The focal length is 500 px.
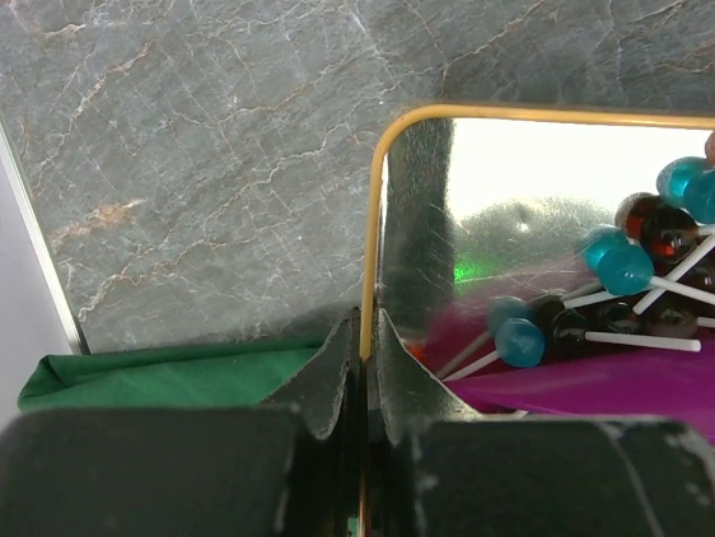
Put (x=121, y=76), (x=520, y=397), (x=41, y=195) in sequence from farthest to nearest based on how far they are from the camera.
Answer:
(x=41, y=195) → (x=121, y=76) → (x=520, y=397)

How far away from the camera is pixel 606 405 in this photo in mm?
135

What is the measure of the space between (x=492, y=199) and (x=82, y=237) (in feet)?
0.683

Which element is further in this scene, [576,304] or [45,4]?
[45,4]

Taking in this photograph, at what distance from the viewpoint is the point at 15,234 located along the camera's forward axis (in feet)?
0.915

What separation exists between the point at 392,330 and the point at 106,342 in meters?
0.218

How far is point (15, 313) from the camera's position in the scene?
1.001ft

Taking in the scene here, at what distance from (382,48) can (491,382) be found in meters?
0.123

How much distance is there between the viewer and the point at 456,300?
189 mm

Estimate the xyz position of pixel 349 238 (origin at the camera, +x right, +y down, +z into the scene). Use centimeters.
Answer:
(-0.3, -1.2, 20.8)

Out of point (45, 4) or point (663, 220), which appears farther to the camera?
point (45, 4)

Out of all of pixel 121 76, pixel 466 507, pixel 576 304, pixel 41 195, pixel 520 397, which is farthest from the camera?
pixel 41 195

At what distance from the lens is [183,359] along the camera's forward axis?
0.841ft

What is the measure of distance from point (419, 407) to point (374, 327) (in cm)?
4.8

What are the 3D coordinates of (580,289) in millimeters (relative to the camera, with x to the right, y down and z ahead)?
(78, 7, 173)

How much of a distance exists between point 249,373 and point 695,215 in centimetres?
17.7

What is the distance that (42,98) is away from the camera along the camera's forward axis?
237 mm

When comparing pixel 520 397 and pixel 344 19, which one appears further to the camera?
pixel 344 19

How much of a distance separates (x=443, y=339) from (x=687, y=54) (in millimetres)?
125

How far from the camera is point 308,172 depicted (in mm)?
204

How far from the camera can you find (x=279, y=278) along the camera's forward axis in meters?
0.226

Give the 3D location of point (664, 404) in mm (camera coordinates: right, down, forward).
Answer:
(83, 36, 131)

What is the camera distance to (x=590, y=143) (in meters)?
0.158
